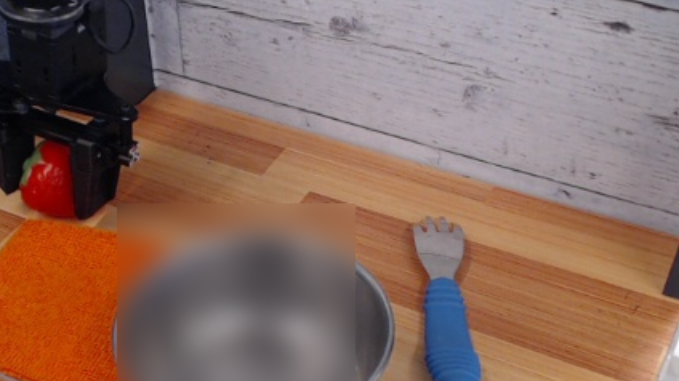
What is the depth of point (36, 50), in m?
0.469
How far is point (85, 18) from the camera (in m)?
0.479
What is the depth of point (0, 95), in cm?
50.8
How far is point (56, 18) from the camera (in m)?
0.453
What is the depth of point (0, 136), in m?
0.513
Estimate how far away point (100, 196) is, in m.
0.523
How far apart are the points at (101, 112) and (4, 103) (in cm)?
6.8
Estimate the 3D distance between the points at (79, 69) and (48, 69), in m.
0.021
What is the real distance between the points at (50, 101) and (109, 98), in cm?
2.9
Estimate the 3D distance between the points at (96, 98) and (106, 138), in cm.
2.1
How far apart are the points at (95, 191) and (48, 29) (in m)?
0.085
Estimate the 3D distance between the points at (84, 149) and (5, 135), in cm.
5.7
